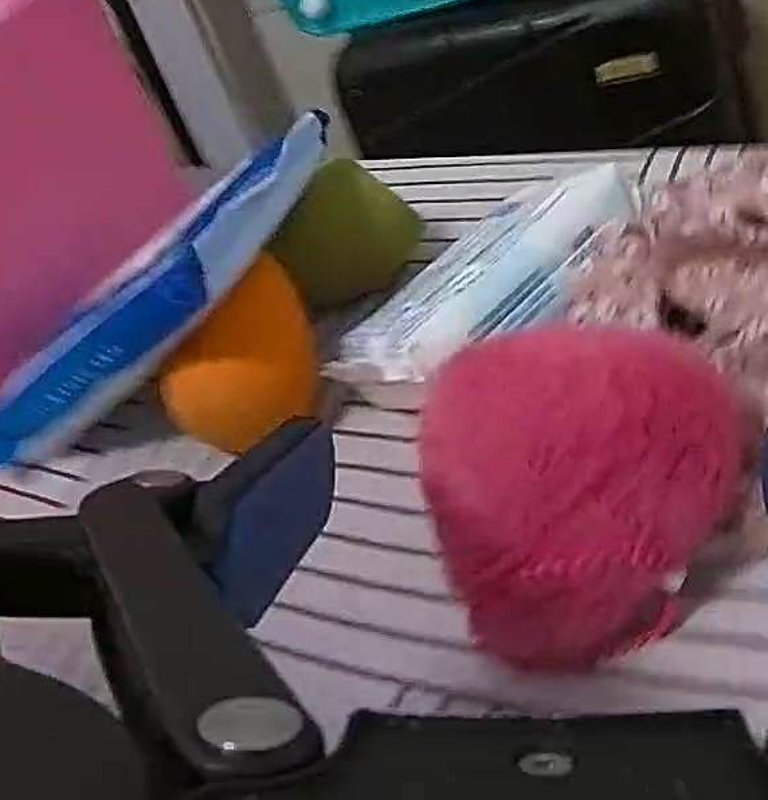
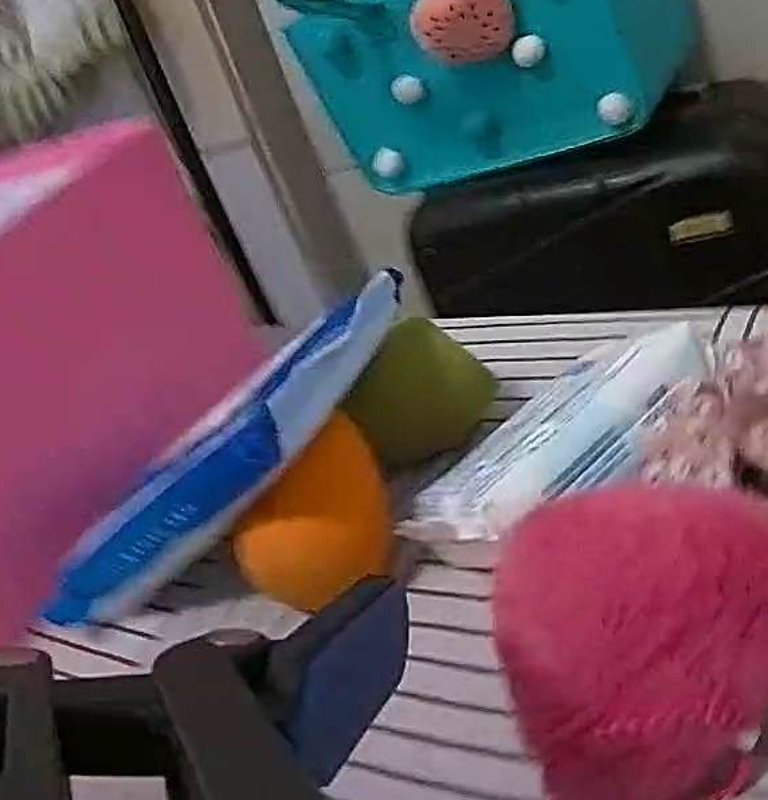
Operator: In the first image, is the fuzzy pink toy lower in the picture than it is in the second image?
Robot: No
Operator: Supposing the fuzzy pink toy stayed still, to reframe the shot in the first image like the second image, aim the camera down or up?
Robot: Up
